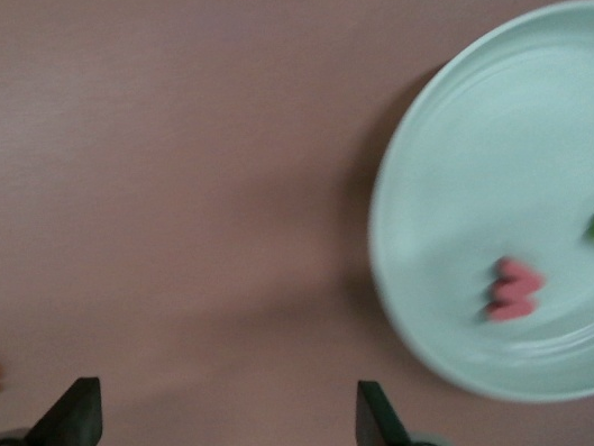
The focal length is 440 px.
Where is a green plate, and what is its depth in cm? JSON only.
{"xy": [472, 164], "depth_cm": 22.6}
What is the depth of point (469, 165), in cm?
22.6
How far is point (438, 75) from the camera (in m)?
0.196
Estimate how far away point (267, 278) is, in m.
0.238
